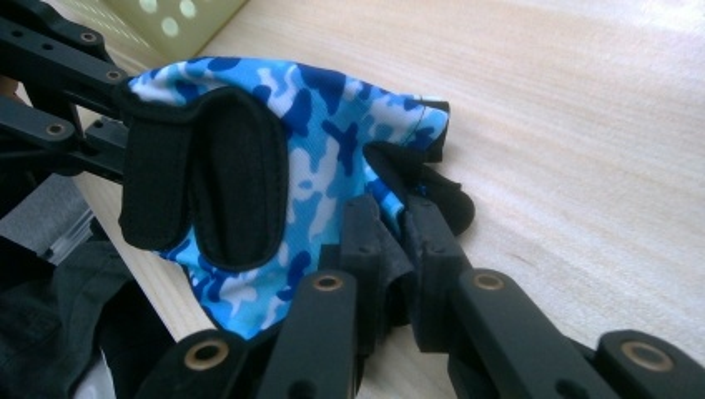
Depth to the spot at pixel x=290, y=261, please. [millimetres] 104 mm
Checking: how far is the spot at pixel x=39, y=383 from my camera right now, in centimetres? 24.5 cm
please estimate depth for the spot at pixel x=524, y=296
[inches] 2.5 in
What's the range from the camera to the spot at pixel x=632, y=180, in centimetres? 10.6 cm
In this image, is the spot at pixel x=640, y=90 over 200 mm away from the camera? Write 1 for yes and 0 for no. 0
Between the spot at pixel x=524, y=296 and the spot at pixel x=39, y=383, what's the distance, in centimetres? 32.2 cm
